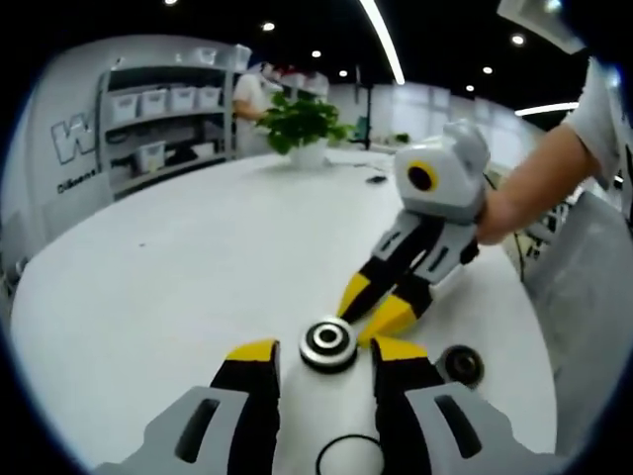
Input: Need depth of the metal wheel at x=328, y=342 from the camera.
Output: 134 mm.
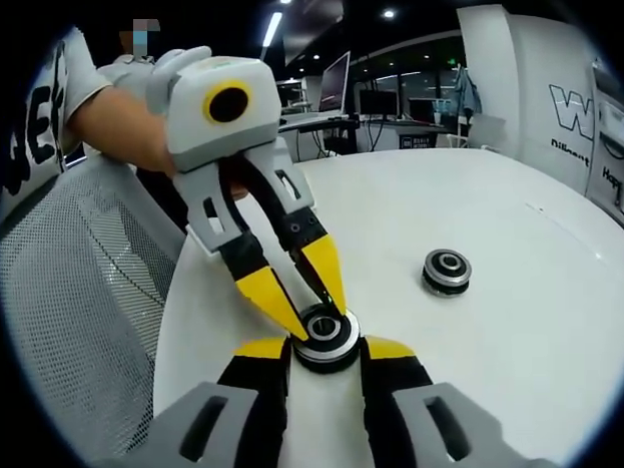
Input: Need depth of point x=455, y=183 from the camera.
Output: 336 mm.
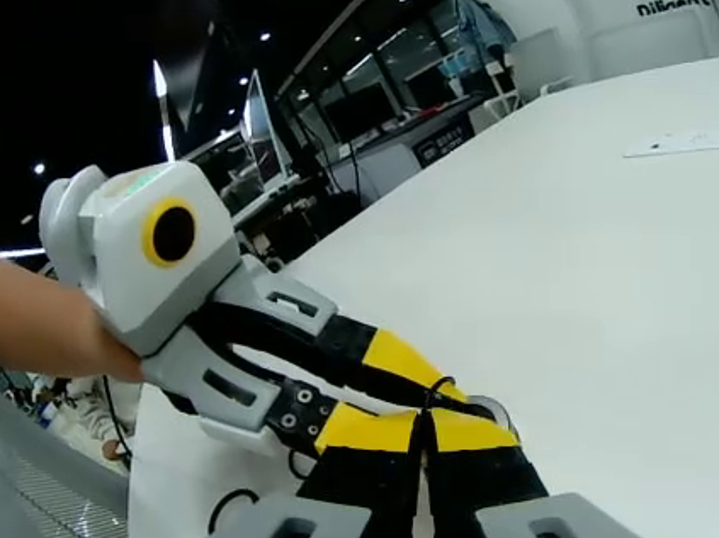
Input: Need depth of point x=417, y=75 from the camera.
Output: 3152 mm.
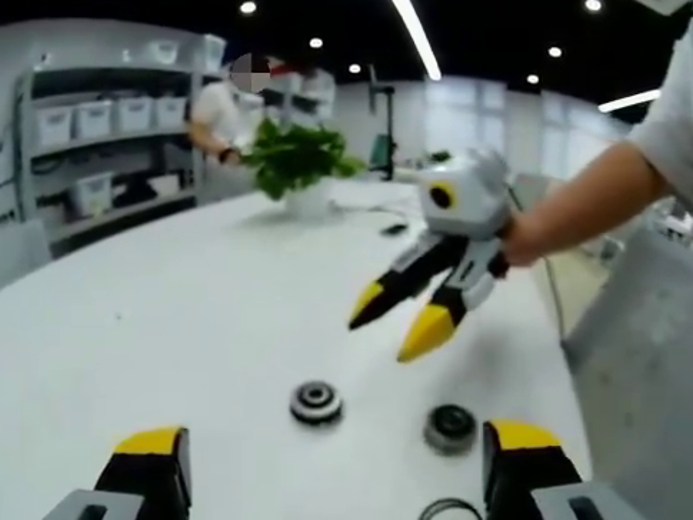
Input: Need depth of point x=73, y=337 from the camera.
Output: 288 mm.
